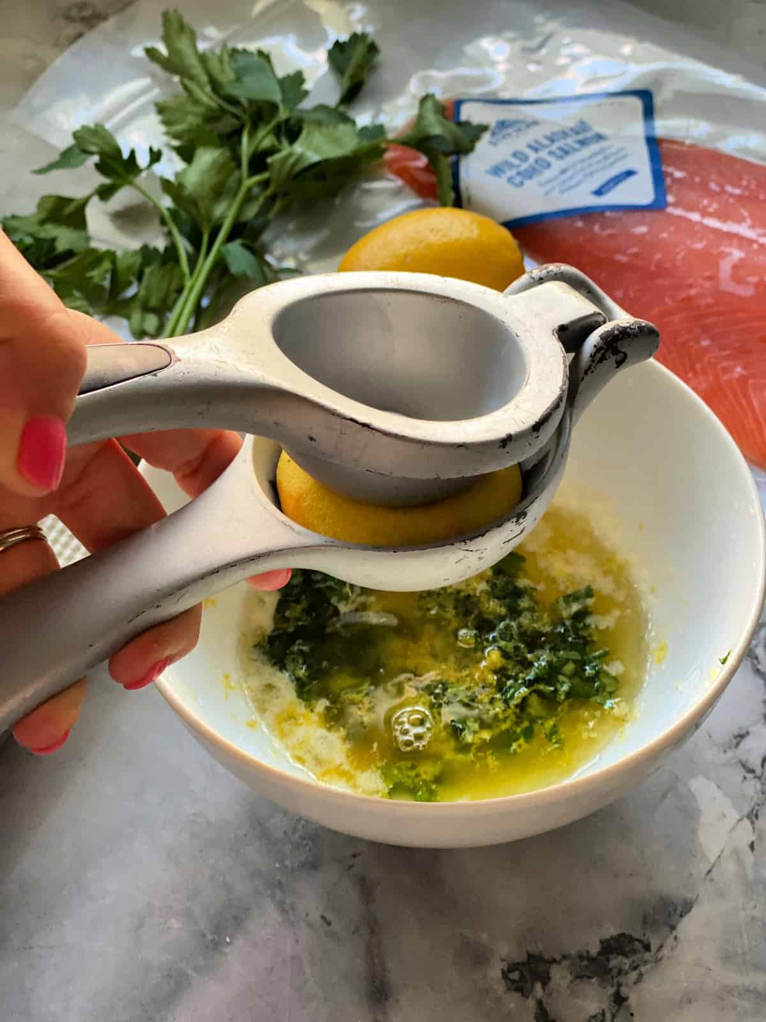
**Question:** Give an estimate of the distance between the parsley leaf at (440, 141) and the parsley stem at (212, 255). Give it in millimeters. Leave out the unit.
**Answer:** 99

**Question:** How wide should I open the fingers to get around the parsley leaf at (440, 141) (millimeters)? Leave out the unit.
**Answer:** 42

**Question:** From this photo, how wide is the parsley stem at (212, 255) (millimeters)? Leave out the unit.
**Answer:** 3

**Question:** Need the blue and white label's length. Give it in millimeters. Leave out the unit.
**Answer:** 80

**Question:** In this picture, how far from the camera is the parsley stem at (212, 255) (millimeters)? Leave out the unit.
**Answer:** 484

